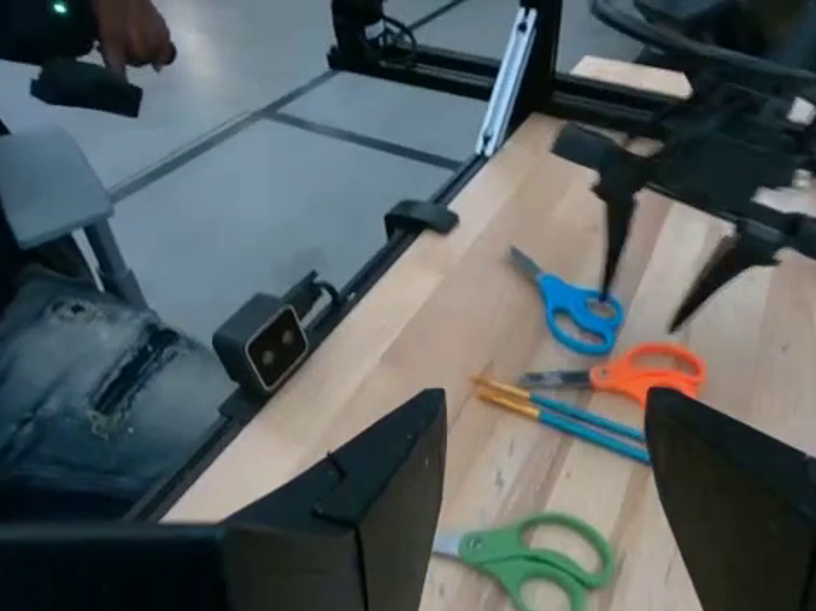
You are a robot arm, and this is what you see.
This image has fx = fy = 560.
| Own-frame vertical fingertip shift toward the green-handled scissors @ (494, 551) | down |
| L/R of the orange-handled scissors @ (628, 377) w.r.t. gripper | right |
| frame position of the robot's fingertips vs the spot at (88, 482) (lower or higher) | higher |
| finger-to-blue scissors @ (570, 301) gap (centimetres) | 30.6 |
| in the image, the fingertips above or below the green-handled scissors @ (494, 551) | above |
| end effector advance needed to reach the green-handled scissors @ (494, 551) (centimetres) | 12.8 |
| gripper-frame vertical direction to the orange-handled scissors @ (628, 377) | down |
